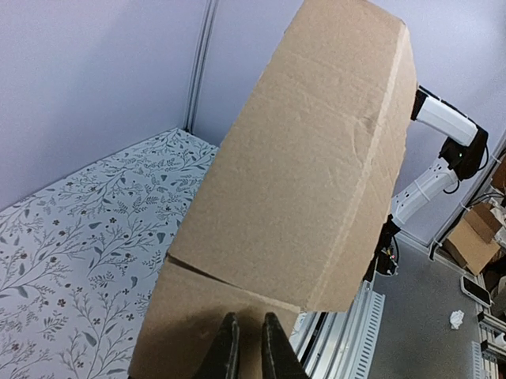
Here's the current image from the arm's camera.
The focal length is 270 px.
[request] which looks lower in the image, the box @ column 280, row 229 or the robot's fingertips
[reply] the robot's fingertips
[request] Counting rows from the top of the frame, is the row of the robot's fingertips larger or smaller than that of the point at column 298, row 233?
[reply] larger
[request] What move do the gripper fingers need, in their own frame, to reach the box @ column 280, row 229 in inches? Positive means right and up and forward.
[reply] 0.4, 1.1, 1.0
